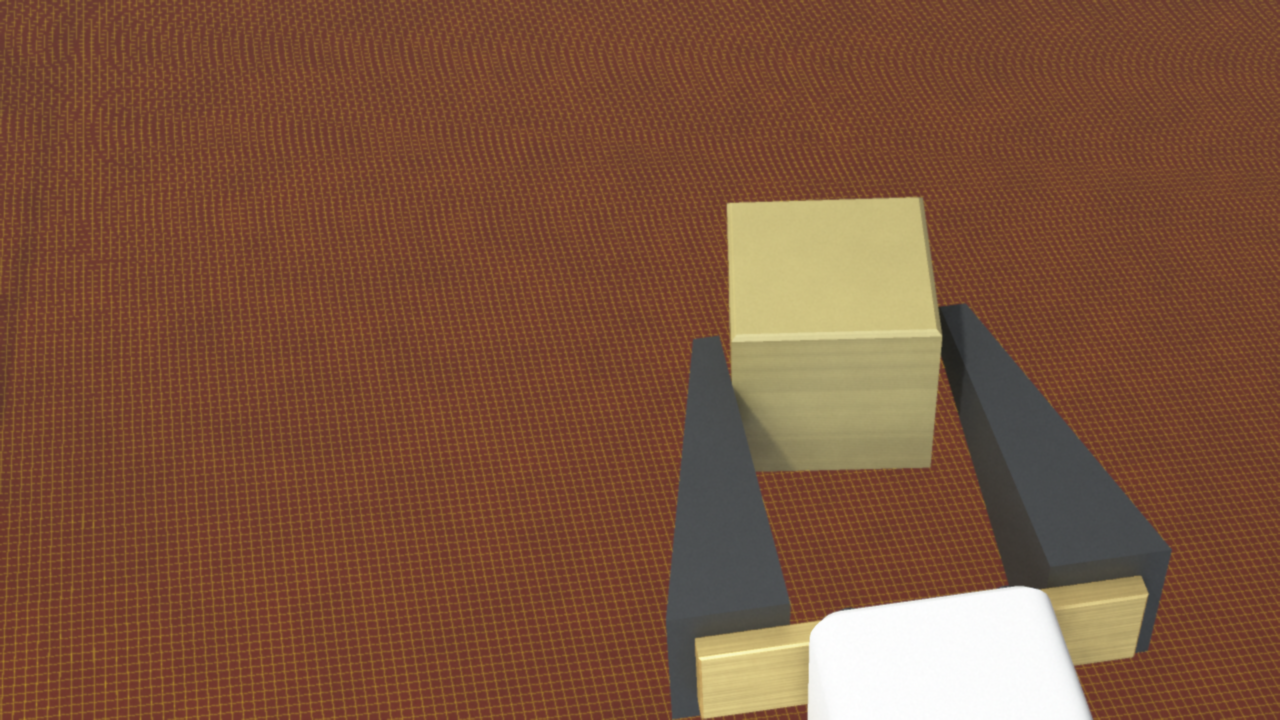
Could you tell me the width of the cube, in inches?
2.0 inches
